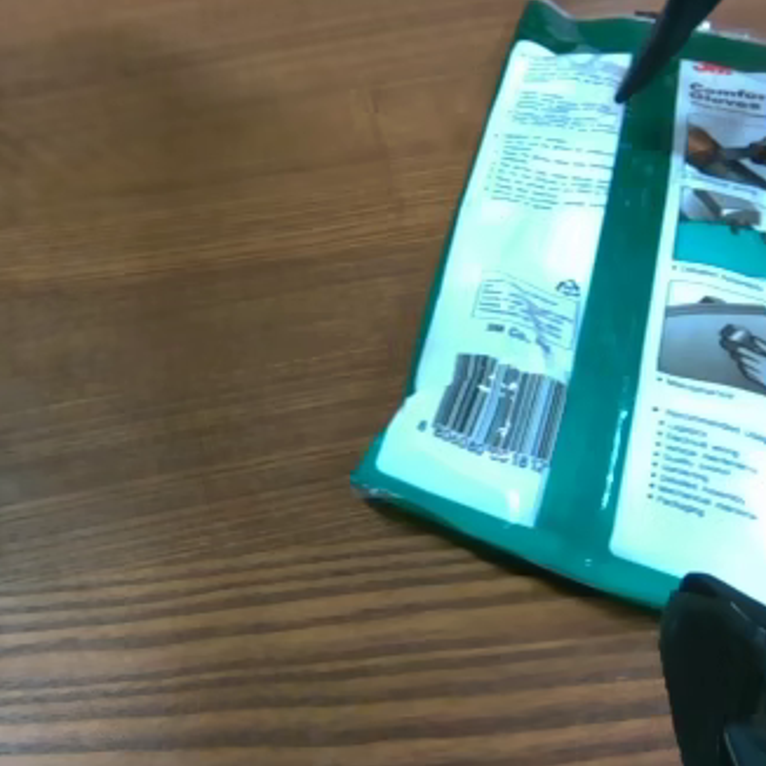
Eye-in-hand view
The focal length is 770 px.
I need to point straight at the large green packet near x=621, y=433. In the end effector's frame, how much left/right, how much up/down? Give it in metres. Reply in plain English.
Move the gripper 0.103 metres right and 0.050 metres down.

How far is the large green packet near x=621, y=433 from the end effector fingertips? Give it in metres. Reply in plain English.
roughly 0.168 metres

